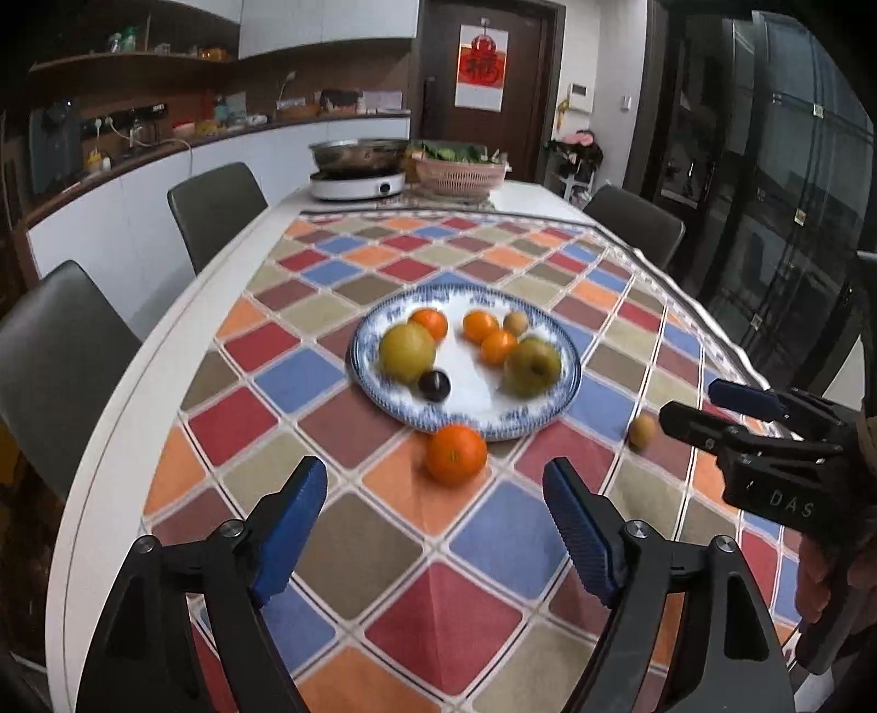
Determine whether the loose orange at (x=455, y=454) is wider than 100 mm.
No.

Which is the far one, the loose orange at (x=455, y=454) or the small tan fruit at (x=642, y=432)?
The small tan fruit.

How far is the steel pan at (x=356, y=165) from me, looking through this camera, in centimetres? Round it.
66 cm.

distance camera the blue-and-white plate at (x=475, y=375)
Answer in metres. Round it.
0.30 m.

